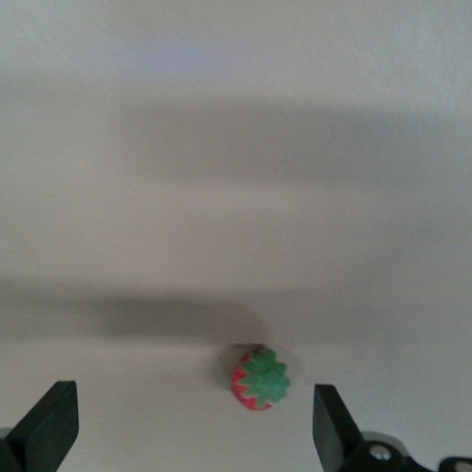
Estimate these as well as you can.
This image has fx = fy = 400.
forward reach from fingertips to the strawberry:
4 centimetres
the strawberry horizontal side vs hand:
right
